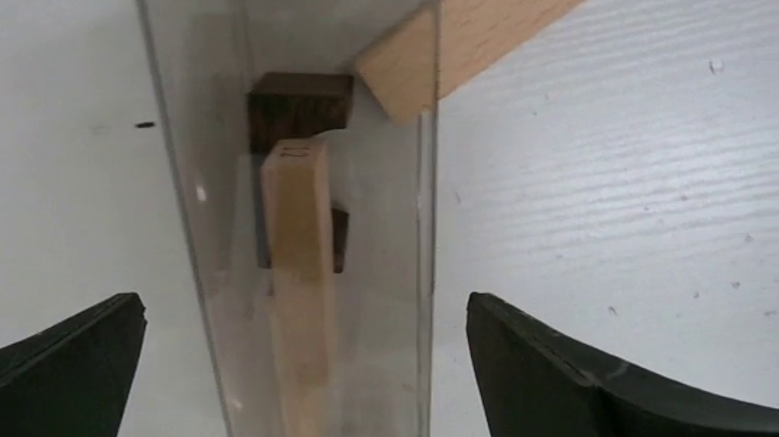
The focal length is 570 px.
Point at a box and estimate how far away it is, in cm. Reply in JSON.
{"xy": [246, 2], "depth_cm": 17.9}
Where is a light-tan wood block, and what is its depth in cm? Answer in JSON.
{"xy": [294, 171], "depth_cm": 16.7}
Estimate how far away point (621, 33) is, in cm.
17.1
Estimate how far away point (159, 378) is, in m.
0.27
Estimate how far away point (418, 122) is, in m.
0.19
